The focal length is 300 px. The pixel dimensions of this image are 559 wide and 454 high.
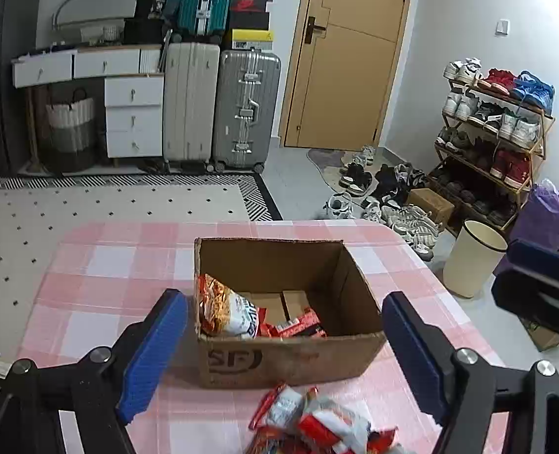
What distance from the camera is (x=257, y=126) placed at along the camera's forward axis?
80.66 inches

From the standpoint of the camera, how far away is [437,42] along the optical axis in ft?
6.850

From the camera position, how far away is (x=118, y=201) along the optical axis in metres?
1.677

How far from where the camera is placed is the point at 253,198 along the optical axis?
6.392 ft

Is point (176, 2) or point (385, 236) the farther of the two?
point (176, 2)

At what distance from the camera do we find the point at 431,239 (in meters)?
1.637

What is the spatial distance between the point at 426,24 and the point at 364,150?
4.754ft

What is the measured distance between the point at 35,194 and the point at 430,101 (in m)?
3.233

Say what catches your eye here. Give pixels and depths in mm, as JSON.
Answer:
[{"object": "brown cardboard box", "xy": [293, 359], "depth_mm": 337}, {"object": "dotted rug", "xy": [96, 209], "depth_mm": 1570}, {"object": "wooden door", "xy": [357, 27], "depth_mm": 2264}, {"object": "bench", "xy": [106, 268], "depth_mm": 505}]

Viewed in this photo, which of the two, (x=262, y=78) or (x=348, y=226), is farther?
(x=262, y=78)

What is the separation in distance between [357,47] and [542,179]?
194.7 cm

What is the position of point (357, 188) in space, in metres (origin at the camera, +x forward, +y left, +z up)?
(2.100, -0.555, 0.272)

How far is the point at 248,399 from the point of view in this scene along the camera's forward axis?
0.358m

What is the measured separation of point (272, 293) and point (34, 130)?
2.279 m

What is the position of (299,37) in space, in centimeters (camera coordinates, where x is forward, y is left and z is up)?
(221.2, -16.9, 160.5)

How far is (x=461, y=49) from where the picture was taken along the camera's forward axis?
1.860 m

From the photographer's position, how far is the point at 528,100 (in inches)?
48.45

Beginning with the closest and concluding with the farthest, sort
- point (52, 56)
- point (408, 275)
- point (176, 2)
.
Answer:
point (408, 275) → point (52, 56) → point (176, 2)
